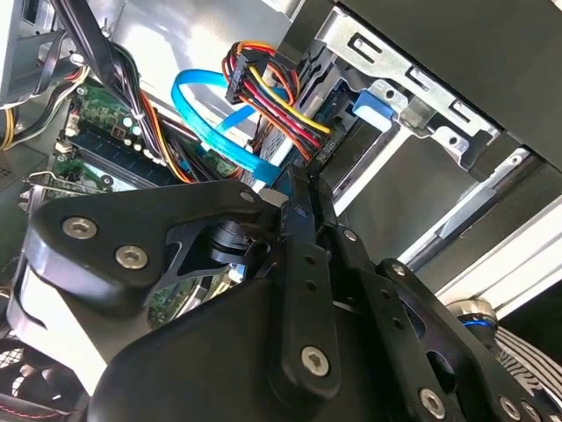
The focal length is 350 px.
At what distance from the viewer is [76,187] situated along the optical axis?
32.8 cm

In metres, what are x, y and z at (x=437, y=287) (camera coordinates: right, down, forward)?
(0.080, 0.040, 0.175)

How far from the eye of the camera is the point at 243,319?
76mm

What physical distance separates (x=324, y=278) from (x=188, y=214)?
0.131 feet

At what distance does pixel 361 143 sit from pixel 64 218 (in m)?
0.123

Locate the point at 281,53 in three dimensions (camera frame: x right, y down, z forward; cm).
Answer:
(0.1, -5.5, 12.4)

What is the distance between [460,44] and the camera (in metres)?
0.115

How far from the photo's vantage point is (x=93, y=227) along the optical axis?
0.075m

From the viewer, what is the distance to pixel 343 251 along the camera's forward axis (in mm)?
120

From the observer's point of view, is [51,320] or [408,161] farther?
[408,161]

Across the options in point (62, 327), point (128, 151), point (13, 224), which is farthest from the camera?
point (13, 224)

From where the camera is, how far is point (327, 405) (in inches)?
2.61

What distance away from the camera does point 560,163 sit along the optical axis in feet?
0.446

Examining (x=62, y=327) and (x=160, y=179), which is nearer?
(x=62, y=327)

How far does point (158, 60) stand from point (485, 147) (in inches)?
10.01

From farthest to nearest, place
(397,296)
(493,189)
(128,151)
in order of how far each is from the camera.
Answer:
1. (128,151)
2. (493,189)
3. (397,296)

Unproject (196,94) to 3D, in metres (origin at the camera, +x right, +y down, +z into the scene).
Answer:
(-0.073, -0.099, 0.302)

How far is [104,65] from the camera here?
0.189 metres

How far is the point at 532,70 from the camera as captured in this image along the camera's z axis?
0.390 feet

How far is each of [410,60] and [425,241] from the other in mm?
86

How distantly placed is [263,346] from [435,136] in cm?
12.0

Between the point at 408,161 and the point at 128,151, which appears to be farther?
the point at 128,151

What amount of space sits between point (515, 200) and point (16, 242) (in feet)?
1.427
